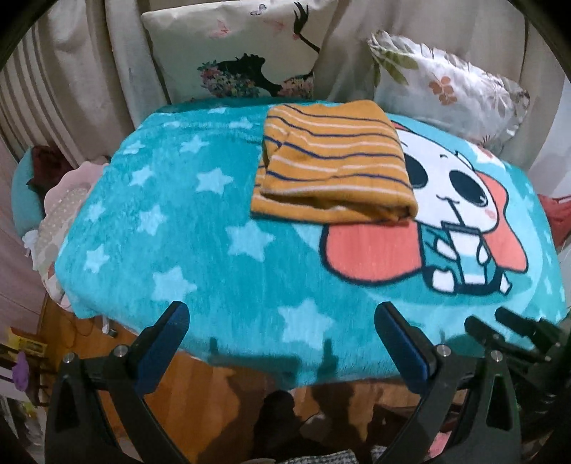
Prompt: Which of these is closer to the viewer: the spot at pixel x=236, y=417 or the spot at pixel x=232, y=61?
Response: the spot at pixel x=232, y=61

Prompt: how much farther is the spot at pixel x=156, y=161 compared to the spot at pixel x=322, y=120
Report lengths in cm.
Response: 4.7 centimetres

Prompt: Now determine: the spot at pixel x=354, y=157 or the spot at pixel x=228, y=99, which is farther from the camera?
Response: the spot at pixel x=228, y=99

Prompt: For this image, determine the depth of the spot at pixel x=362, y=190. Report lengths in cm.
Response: 22.4 centimetres

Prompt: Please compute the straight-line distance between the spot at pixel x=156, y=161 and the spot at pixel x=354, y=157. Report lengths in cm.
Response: 32.8 centimetres

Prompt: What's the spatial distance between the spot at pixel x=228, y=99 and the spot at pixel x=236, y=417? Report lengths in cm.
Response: 110.3 centimetres

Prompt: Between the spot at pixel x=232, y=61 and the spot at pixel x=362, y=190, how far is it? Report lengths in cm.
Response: 34.9 centimetres

